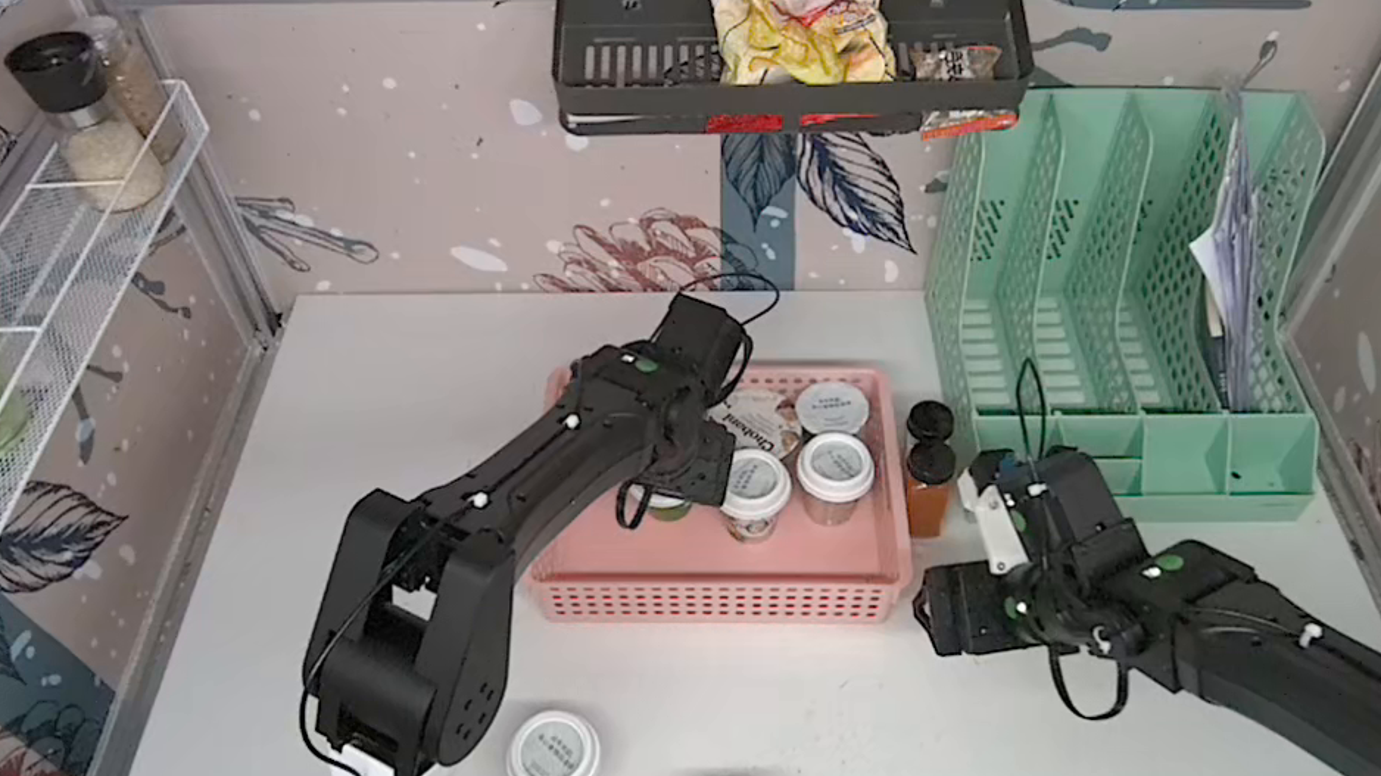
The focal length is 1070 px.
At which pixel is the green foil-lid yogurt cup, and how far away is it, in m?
(826, 408), 1.063 m
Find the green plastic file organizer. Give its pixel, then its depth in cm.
(1102, 271), 114.1 cm
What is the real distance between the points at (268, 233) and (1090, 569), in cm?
95.5
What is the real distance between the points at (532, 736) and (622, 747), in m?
0.103
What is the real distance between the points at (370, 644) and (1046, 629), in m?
0.442
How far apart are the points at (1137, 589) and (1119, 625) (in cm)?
2.4
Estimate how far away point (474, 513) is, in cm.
57.9
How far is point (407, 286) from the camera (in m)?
1.255
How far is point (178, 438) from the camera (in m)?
1.145
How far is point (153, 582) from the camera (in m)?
1.071
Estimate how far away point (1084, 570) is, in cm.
67.0
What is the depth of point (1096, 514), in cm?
68.2
